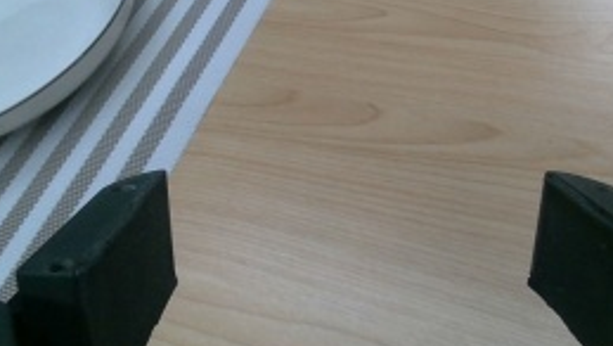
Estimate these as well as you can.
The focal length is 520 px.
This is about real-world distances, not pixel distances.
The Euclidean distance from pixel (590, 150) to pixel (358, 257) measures 3.8in.
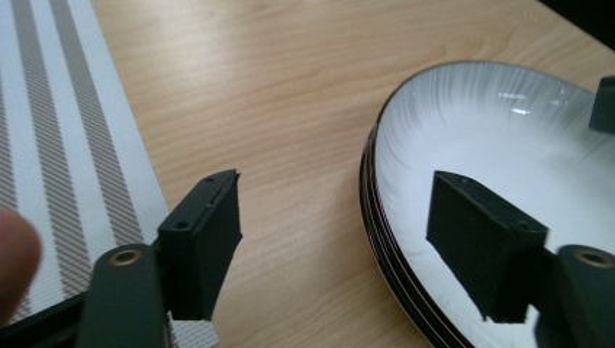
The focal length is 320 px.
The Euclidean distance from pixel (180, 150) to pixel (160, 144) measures 0.5in.
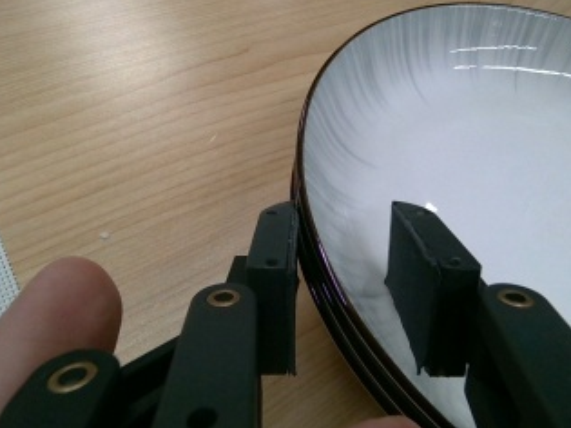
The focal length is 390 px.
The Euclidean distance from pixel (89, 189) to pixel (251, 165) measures 2.4in.
